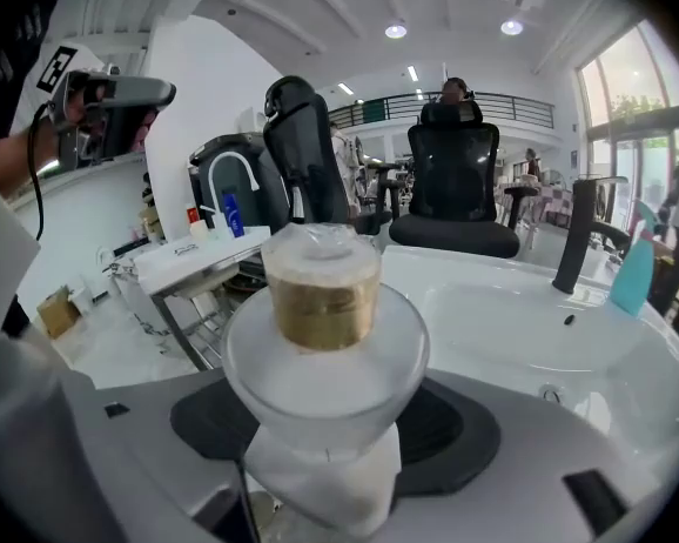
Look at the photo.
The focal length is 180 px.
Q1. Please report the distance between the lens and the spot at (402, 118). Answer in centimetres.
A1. 426.4 centimetres

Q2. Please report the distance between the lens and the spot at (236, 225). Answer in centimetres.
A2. 65.2 centimetres

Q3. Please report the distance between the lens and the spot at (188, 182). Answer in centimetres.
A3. 94.7 centimetres

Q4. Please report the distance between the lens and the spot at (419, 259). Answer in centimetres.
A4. 34.6 centimetres

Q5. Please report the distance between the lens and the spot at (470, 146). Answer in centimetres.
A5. 74.3 centimetres

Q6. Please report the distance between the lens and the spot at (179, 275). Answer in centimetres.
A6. 41.2 centimetres

